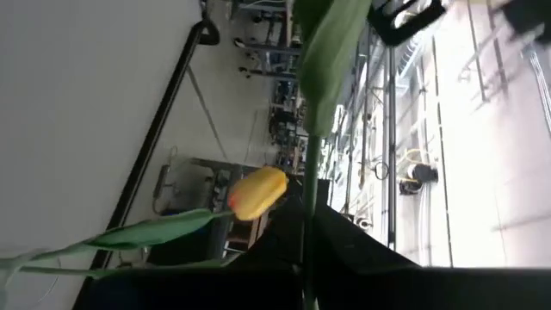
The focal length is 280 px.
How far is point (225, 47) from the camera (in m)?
3.395
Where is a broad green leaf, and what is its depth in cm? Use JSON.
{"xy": [331, 35], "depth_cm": 8.4}
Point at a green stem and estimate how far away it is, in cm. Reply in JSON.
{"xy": [314, 139], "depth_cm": 9.2}
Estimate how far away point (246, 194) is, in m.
0.208
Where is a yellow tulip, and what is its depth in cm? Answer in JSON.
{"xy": [256, 190], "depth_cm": 20.8}
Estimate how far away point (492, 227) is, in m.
3.115
